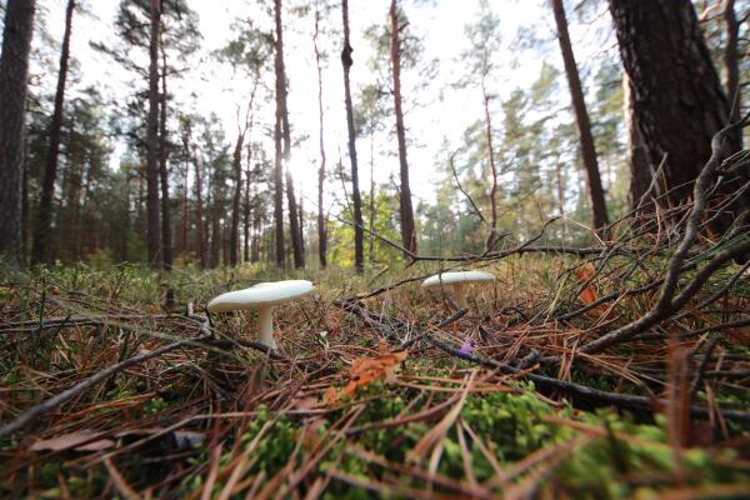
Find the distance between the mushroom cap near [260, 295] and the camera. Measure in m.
~0.260 metres

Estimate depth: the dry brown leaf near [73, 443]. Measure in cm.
~18.8 centimetres

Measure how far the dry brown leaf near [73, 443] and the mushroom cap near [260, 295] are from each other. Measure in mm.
~123 millimetres

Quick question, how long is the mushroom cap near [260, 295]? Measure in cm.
~7.7 centimetres

